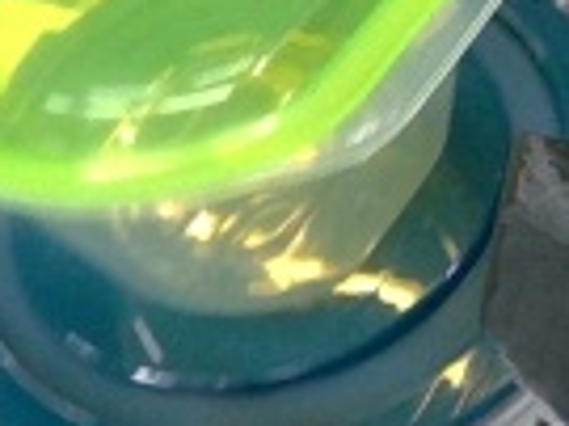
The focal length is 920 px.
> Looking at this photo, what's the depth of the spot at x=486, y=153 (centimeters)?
Approximately 18.9 cm
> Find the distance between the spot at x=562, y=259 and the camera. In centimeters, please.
Approximately 9.4 cm
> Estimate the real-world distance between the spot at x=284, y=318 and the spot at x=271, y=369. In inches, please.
Approximately 0.4 in
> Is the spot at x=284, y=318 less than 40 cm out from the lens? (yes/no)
Yes
